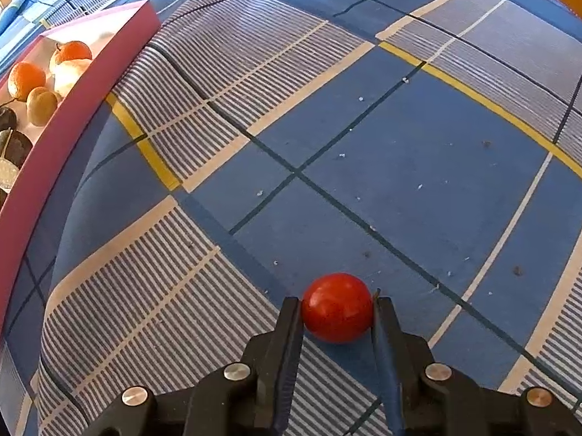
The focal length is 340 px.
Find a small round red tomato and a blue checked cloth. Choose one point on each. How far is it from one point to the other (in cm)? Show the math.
Small round red tomato: at (336, 305), depth: about 11.3 cm
Blue checked cloth: at (342, 99), depth: about 18.4 cm
Difference across the image: about 9.7 cm
Depth difference = 18.4 - 11.3 = 7.1 cm
Straight-line distance = sqrt(difference across the image^2 + depth difference^2) = sqrt(9.7^2 + 7.1^2) = 12.0 cm
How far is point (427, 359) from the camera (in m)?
0.09
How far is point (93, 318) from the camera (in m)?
0.12
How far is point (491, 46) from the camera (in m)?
0.21
